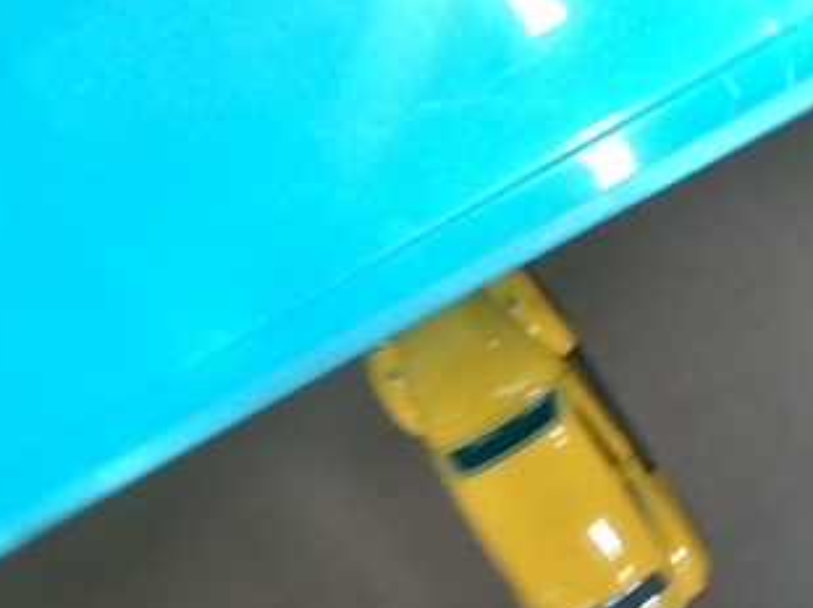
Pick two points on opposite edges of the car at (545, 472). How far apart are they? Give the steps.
Actual size ≈ 4.6 cm
Edges: (467, 525), (622, 422)
Apparent size = sqrt((622 - 467)^2 + (525 - 422)^2) = 186 px
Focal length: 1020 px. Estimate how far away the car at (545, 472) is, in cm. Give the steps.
Depth = focal length * actual size / apparent size = 1020 * 4.6 / 186 = 25.2 cm
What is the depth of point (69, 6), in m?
0.255
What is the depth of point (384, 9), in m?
0.251
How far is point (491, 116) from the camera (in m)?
0.255
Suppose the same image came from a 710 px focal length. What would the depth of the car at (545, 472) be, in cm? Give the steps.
Depth = focal length * actual size / apparent size = 710 * 4.6 / 186 = 17.6 cm
